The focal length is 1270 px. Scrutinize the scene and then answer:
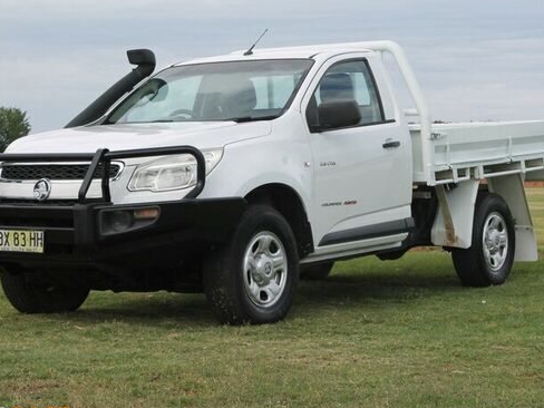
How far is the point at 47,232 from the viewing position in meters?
8.96

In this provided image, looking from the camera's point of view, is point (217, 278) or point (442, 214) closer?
point (217, 278)

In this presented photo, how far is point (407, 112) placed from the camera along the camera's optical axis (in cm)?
1249

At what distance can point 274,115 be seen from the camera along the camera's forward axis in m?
9.91

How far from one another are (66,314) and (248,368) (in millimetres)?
3238

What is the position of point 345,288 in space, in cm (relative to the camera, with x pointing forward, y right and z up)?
(1249, 72, -83)

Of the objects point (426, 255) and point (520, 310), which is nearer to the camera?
point (520, 310)

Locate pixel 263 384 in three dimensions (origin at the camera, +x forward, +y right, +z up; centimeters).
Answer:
(690, -5, -98)

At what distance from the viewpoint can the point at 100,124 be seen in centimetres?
1076

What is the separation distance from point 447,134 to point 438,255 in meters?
4.58

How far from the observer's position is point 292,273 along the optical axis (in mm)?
9710

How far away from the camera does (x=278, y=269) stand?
9.61 meters

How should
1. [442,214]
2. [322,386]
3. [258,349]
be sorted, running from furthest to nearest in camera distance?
[442,214] → [258,349] → [322,386]

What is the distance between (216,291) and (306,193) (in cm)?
123

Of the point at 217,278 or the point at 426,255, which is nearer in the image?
the point at 217,278

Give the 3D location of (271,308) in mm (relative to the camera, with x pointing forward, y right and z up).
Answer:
(9478, -4, -777)

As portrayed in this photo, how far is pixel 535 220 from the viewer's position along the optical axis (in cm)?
2658

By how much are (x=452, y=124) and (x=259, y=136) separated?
12.3 feet

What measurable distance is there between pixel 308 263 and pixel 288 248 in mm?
699

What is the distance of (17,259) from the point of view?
9.25 m

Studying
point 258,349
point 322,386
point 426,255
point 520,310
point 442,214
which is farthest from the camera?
point 426,255

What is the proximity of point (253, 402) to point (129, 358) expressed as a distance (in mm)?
1580

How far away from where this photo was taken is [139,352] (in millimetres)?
8049
